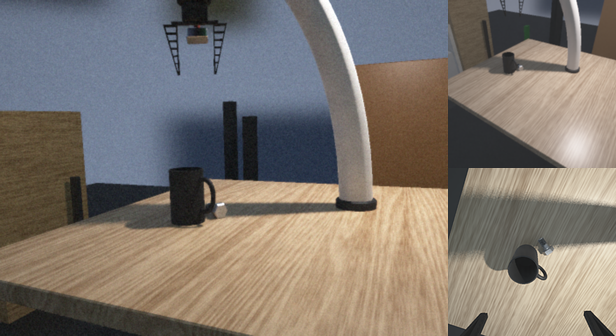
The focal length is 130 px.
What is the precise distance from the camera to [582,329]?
482 millimetres

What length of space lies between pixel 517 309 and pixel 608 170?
1.644 feet

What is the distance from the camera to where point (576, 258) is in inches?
15.95

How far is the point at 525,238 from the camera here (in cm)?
39.1

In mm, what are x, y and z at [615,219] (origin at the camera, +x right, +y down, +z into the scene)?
(240, -94, 370)

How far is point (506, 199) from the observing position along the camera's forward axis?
0.362 meters

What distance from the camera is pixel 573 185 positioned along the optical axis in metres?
0.349

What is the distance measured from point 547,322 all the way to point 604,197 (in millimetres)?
446

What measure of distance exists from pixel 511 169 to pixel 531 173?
0.052 meters

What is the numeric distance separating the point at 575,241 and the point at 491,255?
26.1 centimetres

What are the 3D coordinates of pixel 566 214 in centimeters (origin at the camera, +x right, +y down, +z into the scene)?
(9.9, -10.6, 37.0)

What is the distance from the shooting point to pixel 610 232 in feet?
1.249

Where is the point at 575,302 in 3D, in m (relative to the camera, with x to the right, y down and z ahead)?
(0.149, 0.177, 0.450)

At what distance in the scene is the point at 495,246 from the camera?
0.400 metres

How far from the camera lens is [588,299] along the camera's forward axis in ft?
1.463

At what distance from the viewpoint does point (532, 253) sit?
0.322 metres
